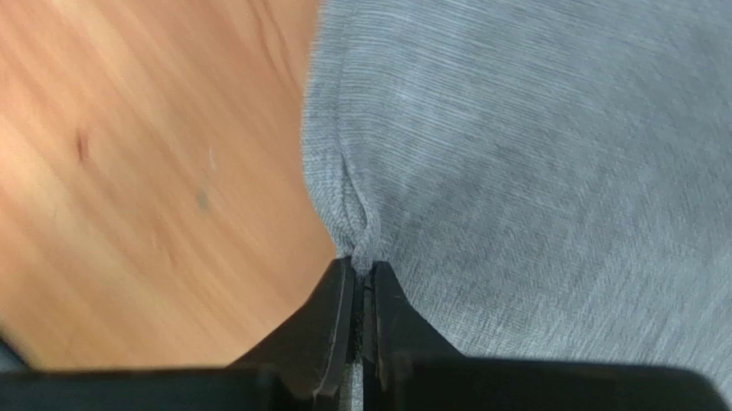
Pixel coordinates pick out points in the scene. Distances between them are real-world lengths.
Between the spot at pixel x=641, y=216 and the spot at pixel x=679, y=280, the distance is 1.9 cm.
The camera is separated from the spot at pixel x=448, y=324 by 15.0 cm.
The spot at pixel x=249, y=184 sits 15.6 cm from the camera.
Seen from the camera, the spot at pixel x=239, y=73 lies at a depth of 14.6 cm.
